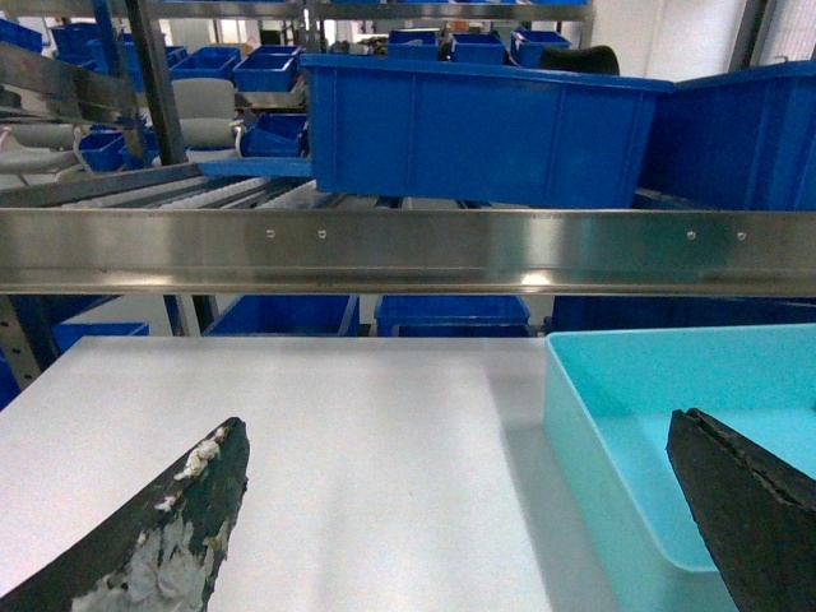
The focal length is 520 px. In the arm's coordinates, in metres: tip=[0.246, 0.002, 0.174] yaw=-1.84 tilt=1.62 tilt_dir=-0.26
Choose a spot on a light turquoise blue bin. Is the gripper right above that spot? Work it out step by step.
Light turquoise blue bin: pixel (635, 517)
Spot straight below the gripper: below the picture
Error right in the picture: about 0.122 m
Error up in the picture: about 0.134 m
Picture right, in the arm's axes = (cos(yaw), sin(yaw)) = (cos(-1.84), sin(-1.84)) = (-0.266, -0.964)
Picture up, in the arm's axes = (-sin(yaw), cos(yaw)) = (0.964, -0.266)
Move = error right * picture right + error up * picture up = 0.122 * (-0.266, -0.964) + 0.134 * (0.964, -0.266) = (0.097, -0.153) m
New position = tip + move = (0.246, 0.002) + (0.097, -0.153) = (0.343, -0.151) m
Distance to move = sqrt(0.097^2 + (-0.153)^2) = 0.181 m
Lined up (within 0.02 m)? 0.181 >= 0.02, so no
